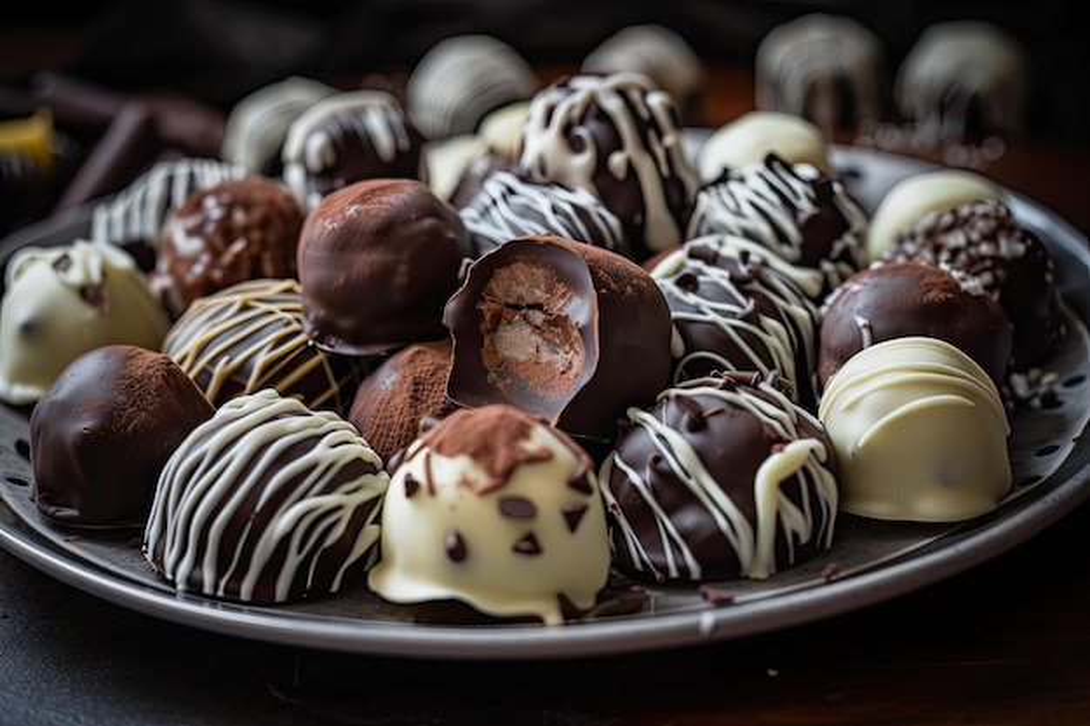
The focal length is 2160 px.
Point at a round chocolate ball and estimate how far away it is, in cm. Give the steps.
Pixel: (110, 434)
Opposite edges: (51, 517), (166, 356)
Apparent span = √((166 − 51)² + (517 − 356)²) = 198 px
True span ≈ 2.8 cm
Depth = focal length × true span ÷ apparent span = 2160 × 2.8 ÷ 198 = 30.5 cm
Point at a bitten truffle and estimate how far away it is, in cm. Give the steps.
Pixel: (559, 333)
Opposite edges: (444, 314), (669, 354)
Apparent span = √((669 − 444)² + (354 − 314)²) = 229 px
True span ≈ 3.2 cm
Depth = focal length × true span ÷ apparent span = 2160 × 3.2 ÷ 229 = 30.2 cm
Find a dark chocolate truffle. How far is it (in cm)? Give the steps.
Pixel: (267, 504)
Opposite edges: (145, 537), (385, 472)
Apparent span = √((385 − 145)² + (537 − 472)²) = 249 px
True span ≈ 3.3 cm
Depth = focal length × true span ÷ apparent span = 2160 × 3.3 ÷ 249 = 28.6 cm
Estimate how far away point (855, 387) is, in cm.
30.6
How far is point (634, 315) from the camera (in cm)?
30.3
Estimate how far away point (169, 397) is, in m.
0.311
